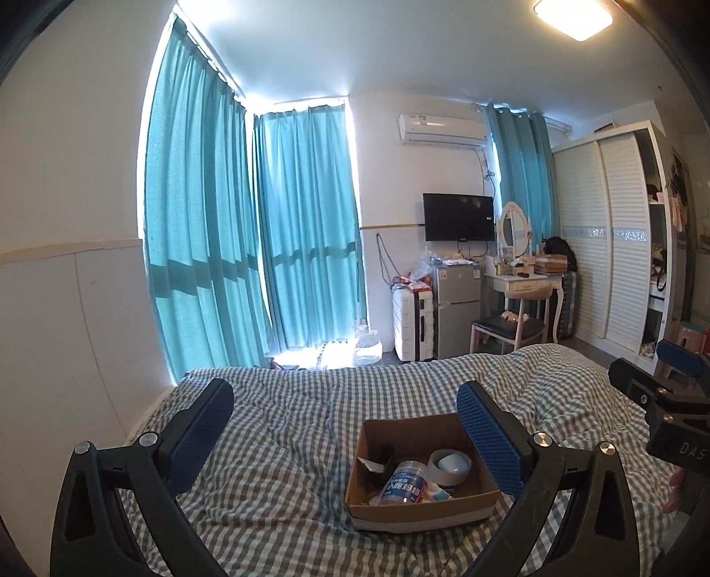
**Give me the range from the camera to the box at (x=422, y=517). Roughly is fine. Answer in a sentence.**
Relative to the camera, the box at (x=422, y=517) sits at a depth of 28 centimeters.

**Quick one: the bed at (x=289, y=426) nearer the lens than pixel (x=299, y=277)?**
Yes.

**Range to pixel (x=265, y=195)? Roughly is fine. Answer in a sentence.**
The range from the camera to pixel (x=265, y=195) is 230 centimeters.

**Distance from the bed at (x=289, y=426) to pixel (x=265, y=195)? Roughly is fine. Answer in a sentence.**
The straight-line distance between pixel (x=265, y=195) and the bed at (x=289, y=426) is 223 centimeters.

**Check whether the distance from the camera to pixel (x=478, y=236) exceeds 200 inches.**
No.

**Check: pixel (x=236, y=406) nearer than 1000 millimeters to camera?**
Yes.

